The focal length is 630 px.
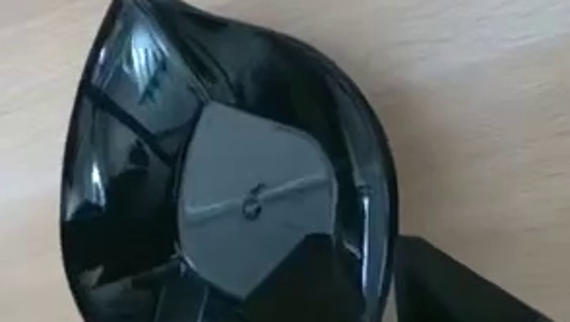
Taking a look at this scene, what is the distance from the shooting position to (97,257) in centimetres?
14.7

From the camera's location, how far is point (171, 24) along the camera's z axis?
0.13 meters

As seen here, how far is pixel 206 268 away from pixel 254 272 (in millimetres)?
12

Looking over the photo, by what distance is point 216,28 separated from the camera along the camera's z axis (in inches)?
5.21

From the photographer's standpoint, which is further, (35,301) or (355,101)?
(35,301)

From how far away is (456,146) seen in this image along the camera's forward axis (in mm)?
137

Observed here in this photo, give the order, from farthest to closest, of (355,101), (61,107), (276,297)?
(61,107), (355,101), (276,297)

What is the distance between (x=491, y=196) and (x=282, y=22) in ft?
0.21

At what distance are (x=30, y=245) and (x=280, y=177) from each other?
11.6 centimetres

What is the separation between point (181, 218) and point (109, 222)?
1.8cm

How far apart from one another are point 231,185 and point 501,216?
5.8 cm

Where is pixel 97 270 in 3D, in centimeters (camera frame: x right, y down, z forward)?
(-4.3, 2.5, 14.8)

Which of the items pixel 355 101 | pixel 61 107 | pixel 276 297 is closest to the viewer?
pixel 276 297

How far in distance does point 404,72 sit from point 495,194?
3.4 cm

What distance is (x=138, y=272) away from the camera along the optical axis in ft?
0.48

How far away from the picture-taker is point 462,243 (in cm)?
13.9

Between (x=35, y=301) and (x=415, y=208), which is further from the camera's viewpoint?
(x=35, y=301)

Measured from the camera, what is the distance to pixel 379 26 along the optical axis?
0.467 ft

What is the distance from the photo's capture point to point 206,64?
133mm

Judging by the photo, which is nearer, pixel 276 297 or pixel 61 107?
pixel 276 297

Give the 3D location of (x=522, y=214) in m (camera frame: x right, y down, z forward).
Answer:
(0.051, 0.011, 0.132)

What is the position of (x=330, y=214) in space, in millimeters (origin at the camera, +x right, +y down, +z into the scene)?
(9, 11, 127)

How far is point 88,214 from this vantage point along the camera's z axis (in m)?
0.15
